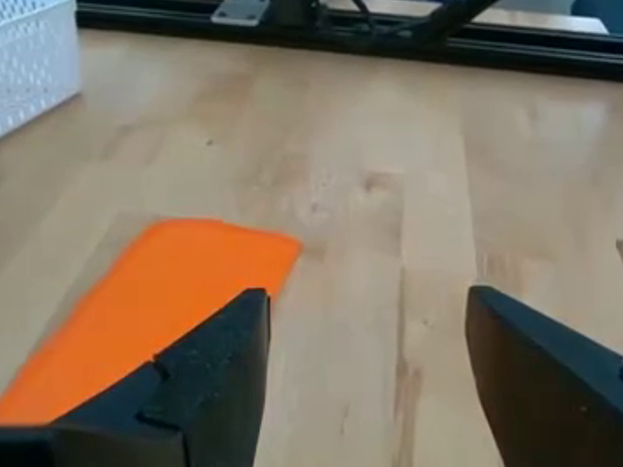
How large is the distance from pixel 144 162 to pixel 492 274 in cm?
25.7

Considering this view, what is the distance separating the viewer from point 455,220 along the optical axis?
384 mm

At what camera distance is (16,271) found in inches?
13.12

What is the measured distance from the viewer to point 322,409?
27.4 cm

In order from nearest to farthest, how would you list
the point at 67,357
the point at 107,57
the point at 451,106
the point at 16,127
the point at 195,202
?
the point at 67,357 → the point at 195,202 → the point at 16,127 → the point at 451,106 → the point at 107,57

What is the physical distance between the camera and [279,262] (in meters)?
0.346

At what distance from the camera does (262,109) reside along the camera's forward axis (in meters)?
0.484

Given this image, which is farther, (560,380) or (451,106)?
(451,106)

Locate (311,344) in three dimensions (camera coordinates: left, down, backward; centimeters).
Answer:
(0.0, 5.8, -30.2)

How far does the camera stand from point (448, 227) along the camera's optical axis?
0.379 meters

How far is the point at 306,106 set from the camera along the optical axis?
492mm

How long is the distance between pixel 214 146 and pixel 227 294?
6.13 inches

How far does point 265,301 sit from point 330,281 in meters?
0.237

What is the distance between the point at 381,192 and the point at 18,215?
9.64 inches

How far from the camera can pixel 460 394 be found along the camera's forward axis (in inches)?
11.18

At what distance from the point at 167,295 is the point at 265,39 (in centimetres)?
35.2

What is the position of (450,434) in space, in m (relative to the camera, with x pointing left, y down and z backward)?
(-0.064, 0.093, -0.268)

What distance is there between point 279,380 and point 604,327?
184mm

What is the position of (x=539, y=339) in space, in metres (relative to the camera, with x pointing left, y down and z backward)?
(-0.033, 0.015, -0.082)

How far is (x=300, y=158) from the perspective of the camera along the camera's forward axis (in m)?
0.431

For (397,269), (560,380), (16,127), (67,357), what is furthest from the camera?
(16,127)

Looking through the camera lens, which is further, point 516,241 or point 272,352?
point 516,241

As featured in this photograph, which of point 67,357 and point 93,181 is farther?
point 93,181
